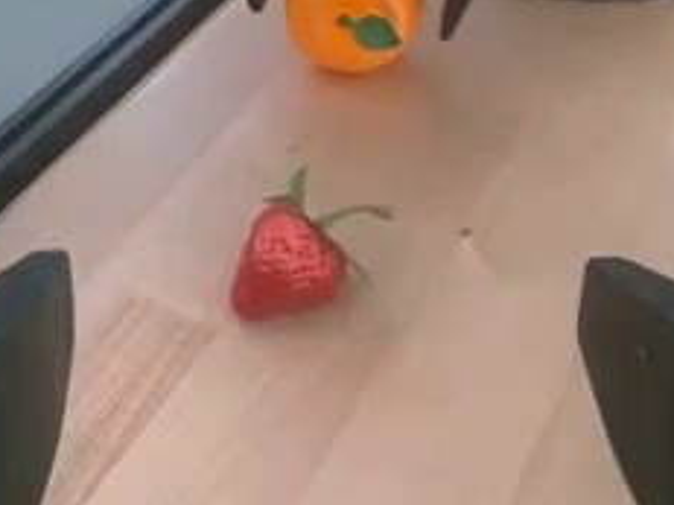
* **depth at the point at (657, 144):** 34.6 centimeters
* **sensor-to-point at (121, 442) distance:** 26.2 centimeters
* **sensor-to-point at (529, 465) distance:** 26.0 centimeters
* **the point at (27, 427) camera range:** 9.2 centimeters
* **3D distance between the point at (529, 465) and the point at (179, 4):** 25.1 centimeters
* **Distance (the point at (27, 427), the point at (657, 144)):** 29.7 centimeters
